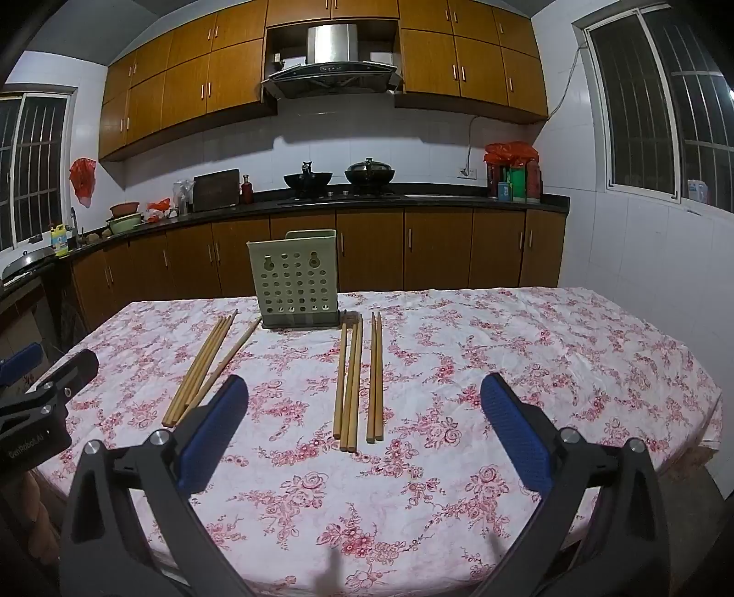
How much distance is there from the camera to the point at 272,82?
1.31m

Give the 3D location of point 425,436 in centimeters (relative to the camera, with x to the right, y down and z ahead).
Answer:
(5.6, 12.6, 23.6)

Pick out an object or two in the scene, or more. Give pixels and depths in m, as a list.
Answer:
- table [573,367]: 0.297 m
- pale green perforated utensil holder [293,280]: 0.411 m

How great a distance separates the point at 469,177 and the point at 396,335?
1.98 m

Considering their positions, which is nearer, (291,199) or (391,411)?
(391,411)

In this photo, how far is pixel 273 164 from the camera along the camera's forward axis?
1.85 metres

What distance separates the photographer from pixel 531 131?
5.489ft

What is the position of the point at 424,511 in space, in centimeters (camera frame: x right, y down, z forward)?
(4.4, 15.7, 16.3)

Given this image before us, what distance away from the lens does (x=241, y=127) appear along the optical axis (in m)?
1.73

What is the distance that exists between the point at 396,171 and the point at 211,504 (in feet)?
6.92

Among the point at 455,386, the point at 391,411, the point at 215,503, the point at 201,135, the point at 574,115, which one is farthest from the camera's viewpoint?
the point at 201,135

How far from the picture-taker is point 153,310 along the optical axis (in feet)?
1.67

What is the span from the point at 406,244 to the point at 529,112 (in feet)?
4.59

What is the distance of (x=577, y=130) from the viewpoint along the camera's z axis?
1184 millimetres

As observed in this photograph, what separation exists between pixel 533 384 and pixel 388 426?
18.2cm

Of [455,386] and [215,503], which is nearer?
[215,503]

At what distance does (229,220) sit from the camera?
4.775ft

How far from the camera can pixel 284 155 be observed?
6.016 ft
